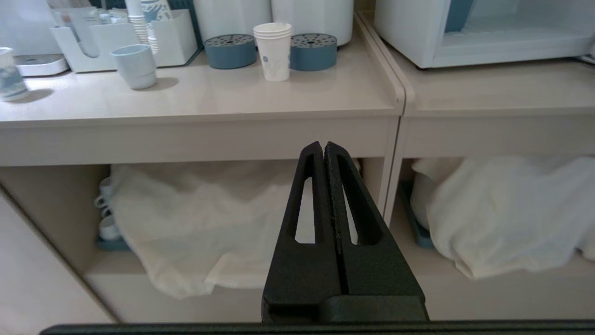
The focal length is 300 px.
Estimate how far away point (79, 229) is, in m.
0.844
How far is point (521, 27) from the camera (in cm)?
65.8
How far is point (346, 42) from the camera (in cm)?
76.4
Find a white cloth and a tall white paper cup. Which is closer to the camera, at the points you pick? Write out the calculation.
White cloth: pixel (509, 206), depth ~ 74.8 cm
Tall white paper cup: pixel (271, 33), depth ~ 55.3 cm
Compare the depths: 55.3 < 74.8
Closer to the camera: tall white paper cup
